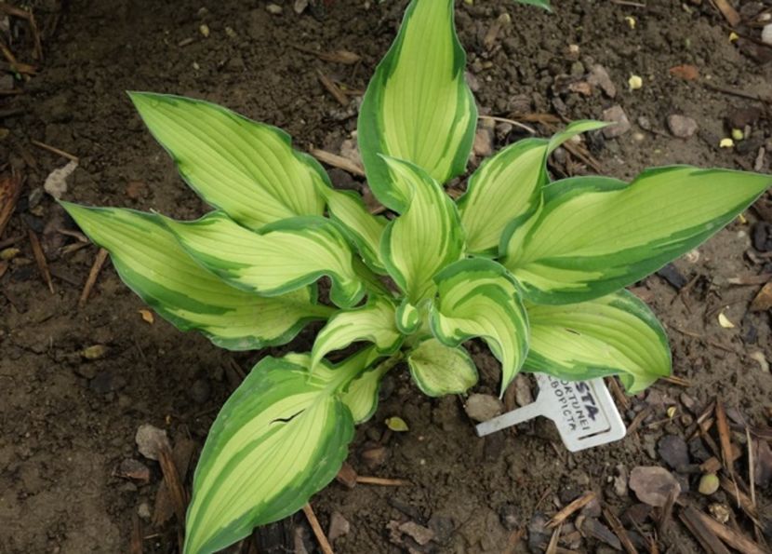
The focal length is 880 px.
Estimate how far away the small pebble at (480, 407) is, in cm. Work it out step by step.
Edge pixels: (463, 407), (503, 407)
True span ≈ 2.8 cm
Span in the image = 503 − 463 = 40 px
Distance from the camera = focal length × true span / span in the image = 880 × 2.8 / 40 = 61.6 cm
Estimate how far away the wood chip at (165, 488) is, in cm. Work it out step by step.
Edge pixels: (178, 438), (164, 524)
True span ≈ 5.9 cm
Span in the image = √((178 − 164)² + (524 − 438)²) = 87 px
Distance from the camera = focal length × true span / span in the image = 880 × 5.9 / 87 = 59.7 cm
